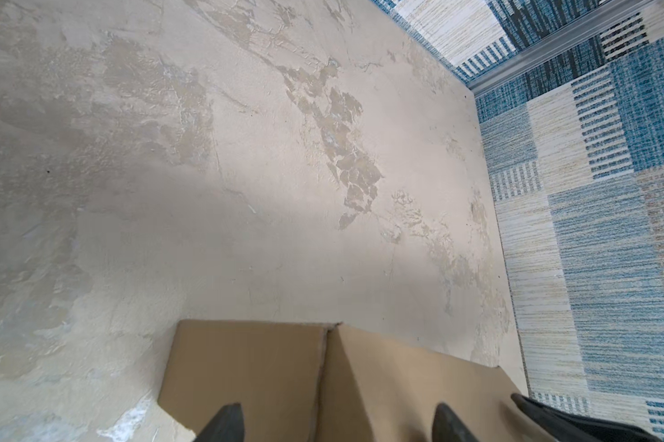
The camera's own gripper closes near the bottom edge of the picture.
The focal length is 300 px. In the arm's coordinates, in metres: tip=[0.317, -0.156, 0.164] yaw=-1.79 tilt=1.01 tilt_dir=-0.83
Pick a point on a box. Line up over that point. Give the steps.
Box: pixel (247, 361)
Where the gripper would land: (331, 423)
Gap right in the picture ≈ -0.004 m
Gap up in the picture ≈ 0.017 m
Picture right, in the arm's axes = (cos(yaw), sin(yaw)) = (cos(-1.79), sin(-1.79)) = (-0.217, -0.976)
Picture up, in the arm's axes = (-sin(yaw), cos(yaw)) = (0.976, -0.217)
Move = gap right × picture right + gap up × picture up = -0.004 × (-0.217, -0.976) + 0.017 × (0.976, -0.217) = (0.017, 0.000) m
Goal = tip + move = (0.317, -0.156) + (0.017, 0.000) = (0.334, -0.156) m
Distance to move = √(0.017² + 0.000²) = 0.017 m
Lined up before the move (within 0.02 m)? 0.017 < 0.02, so yes
